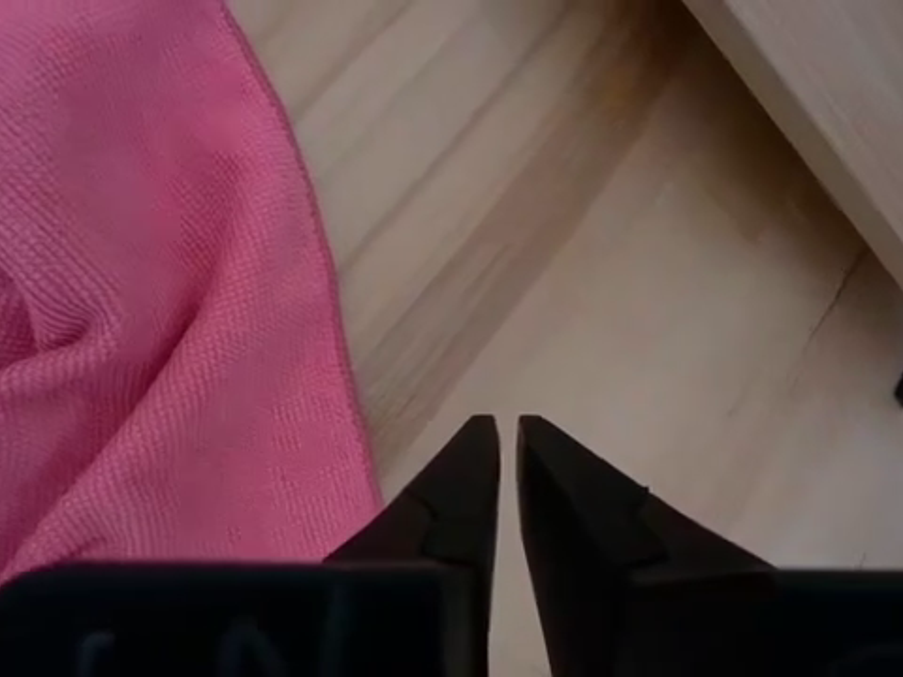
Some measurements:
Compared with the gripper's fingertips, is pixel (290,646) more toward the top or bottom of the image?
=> bottom
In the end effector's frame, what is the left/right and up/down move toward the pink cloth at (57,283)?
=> 95 mm left, then 24 mm up
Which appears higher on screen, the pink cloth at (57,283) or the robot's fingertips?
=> the pink cloth at (57,283)
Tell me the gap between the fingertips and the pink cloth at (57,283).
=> 102 mm
